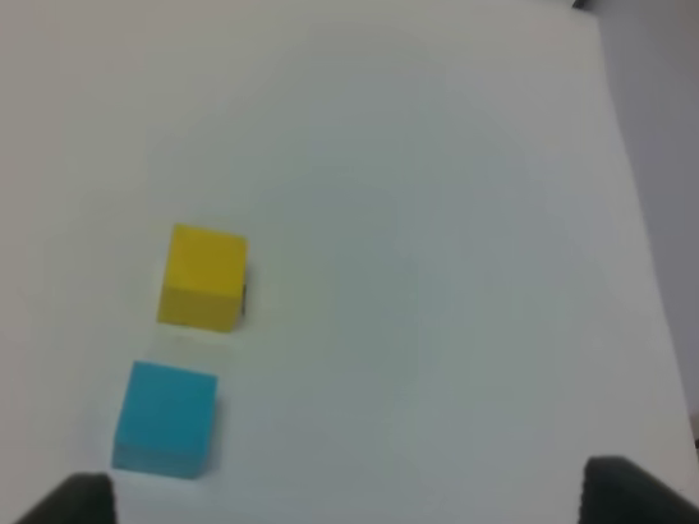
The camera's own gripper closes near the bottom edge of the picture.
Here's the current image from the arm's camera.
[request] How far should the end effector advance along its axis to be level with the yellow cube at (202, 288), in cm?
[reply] 26.2 centimetres.
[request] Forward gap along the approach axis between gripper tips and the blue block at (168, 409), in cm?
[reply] 21.1 centimetres.
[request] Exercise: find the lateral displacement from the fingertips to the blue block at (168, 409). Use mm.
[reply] 62 millimetres left.
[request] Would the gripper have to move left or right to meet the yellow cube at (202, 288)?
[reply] Left.
